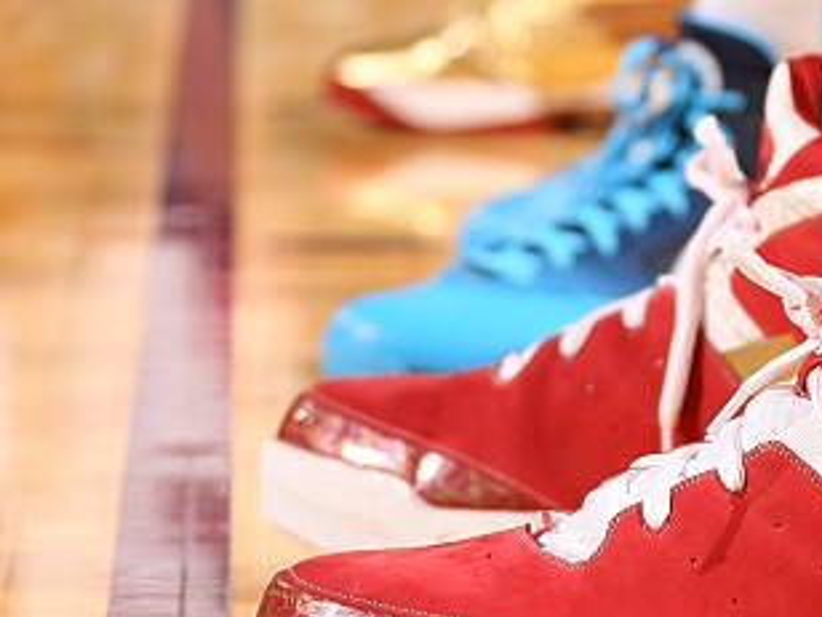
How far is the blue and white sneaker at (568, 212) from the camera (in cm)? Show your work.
Edge pixels: (365, 374), (744, 34)
Physical span parallel to the image plane ≈ 24.3 cm
Apparent span = √((744 - 365)² + (374 - 34)²) = 509 px
Focal length ≈ 4510 px
Depth = focal length × physical span / apparent span = 4510 × 24.3 / 509 = 215.3 cm
